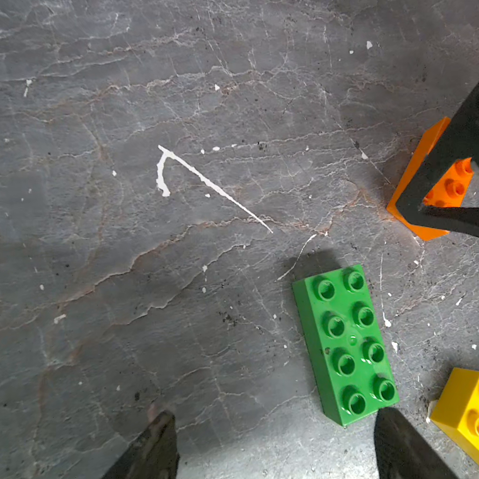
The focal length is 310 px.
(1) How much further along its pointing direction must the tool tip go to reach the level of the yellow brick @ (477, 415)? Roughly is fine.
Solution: About 4 centimeters.
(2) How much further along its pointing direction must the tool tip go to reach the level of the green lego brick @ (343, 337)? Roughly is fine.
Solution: About 5 centimeters.
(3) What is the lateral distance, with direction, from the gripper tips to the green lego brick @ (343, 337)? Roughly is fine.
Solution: Estimate: 3 centimeters to the right.
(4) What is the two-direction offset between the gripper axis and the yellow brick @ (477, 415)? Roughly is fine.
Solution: You'd move 10 centimeters to the right and 5 centimeters down.
